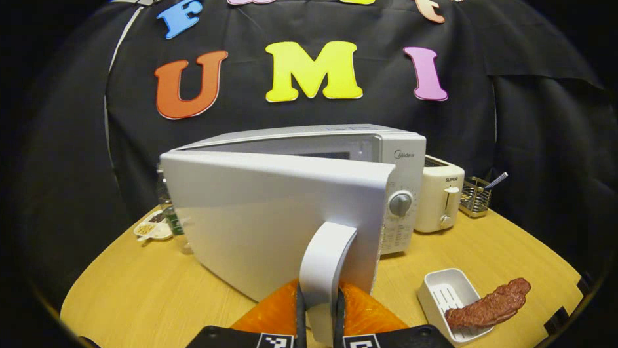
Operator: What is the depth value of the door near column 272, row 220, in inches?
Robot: Roughly 5.5 in from the viewpoint.
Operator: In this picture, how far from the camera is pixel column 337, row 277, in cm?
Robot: The camera is 9.5 cm from pixel column 337, row 277.
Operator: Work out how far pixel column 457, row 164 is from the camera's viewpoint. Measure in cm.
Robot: Estimated at 71.7 cm.
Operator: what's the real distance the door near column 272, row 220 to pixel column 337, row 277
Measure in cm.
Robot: Around 6.5 cm.
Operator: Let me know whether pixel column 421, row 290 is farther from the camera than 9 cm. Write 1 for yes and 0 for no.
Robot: 1
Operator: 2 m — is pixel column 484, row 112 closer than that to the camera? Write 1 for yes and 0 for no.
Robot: 1
